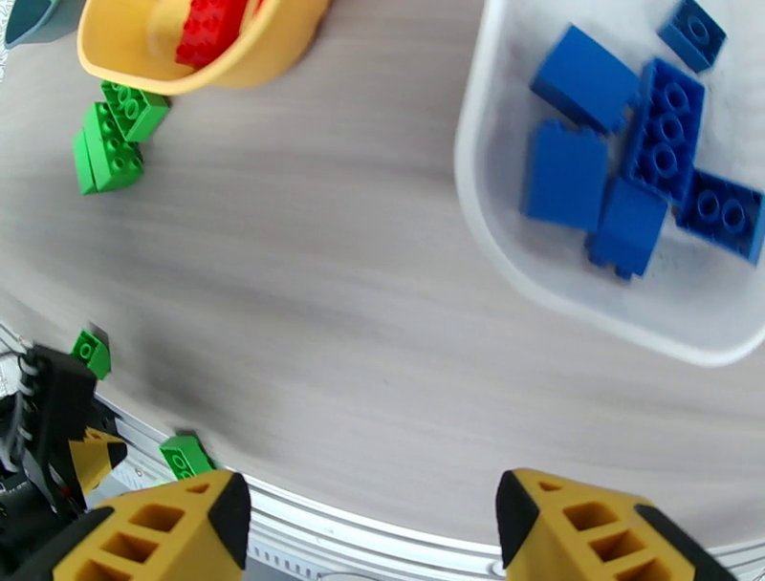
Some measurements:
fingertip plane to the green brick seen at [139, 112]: 17.4 centimetres
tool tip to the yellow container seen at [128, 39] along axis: 18.1 centimetres
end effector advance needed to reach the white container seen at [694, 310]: 6.3 centimetres
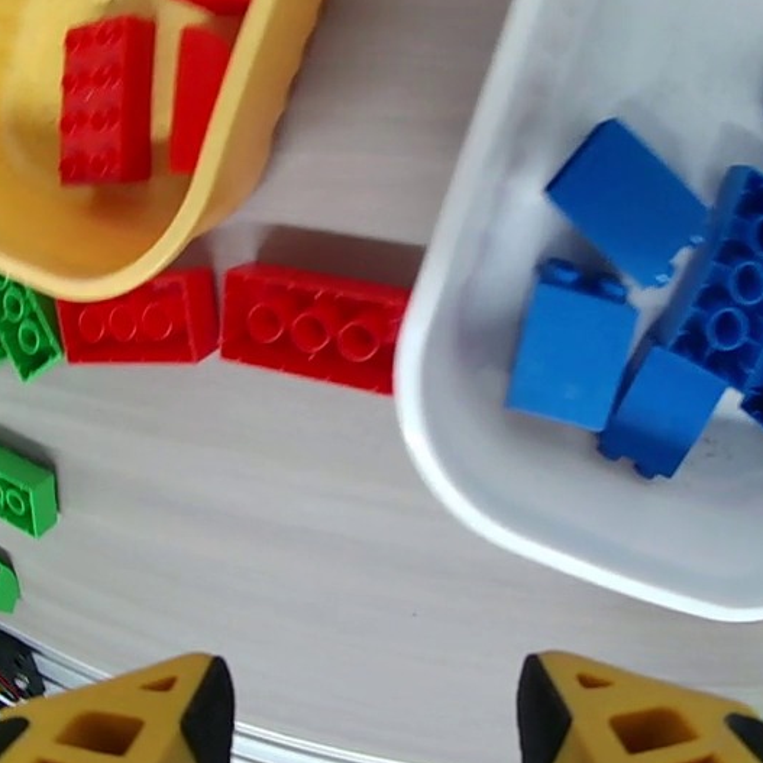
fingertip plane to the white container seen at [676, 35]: 13.2 centimetres
